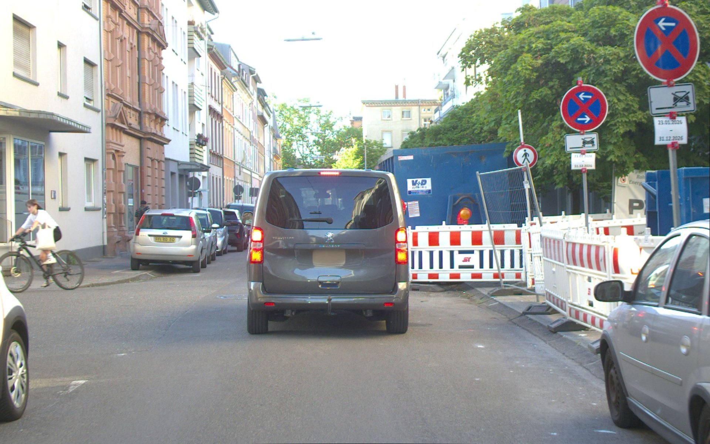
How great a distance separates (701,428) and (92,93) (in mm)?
30334

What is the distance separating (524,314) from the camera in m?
17.4

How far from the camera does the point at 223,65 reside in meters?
76.1

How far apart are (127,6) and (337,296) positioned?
89.9 ft

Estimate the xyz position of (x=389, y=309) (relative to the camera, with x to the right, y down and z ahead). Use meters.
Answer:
(0.40, 0.98, 13.56)

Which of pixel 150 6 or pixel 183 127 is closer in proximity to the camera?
pixel 150 6

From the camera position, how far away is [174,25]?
5254 cm

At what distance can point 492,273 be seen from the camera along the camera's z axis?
2383 centimetres

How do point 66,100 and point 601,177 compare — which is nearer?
point 601,177

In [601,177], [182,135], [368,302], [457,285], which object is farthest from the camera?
[182,135]

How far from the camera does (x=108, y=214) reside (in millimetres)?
37374

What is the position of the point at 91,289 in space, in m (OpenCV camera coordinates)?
(-4.89, 1.35, 23.76)

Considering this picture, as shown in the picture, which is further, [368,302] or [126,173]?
[126,173]

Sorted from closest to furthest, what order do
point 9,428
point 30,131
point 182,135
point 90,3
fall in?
point 9,428
point 30,131
point 90,3
point 182,135

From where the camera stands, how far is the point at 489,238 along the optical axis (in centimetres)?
2206

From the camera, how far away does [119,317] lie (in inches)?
690

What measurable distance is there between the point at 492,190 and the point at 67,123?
33.5 feet

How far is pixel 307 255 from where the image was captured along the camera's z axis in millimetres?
13859

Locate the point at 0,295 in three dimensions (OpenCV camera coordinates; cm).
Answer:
(-246, 54, 886)

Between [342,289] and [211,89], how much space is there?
55953mm

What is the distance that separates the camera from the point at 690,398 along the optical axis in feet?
21.1

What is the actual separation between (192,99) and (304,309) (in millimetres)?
45577

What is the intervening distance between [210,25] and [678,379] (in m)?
57.7
